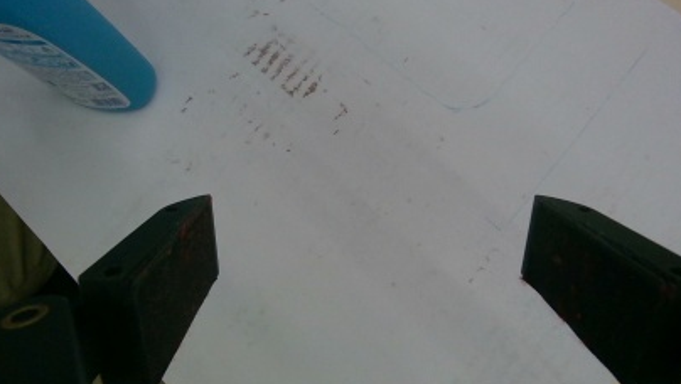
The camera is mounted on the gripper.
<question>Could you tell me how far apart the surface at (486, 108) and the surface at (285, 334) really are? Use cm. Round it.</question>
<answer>28 centimeters.</answer>
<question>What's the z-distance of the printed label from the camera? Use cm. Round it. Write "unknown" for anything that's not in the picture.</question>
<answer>28 centimeters.</answer>
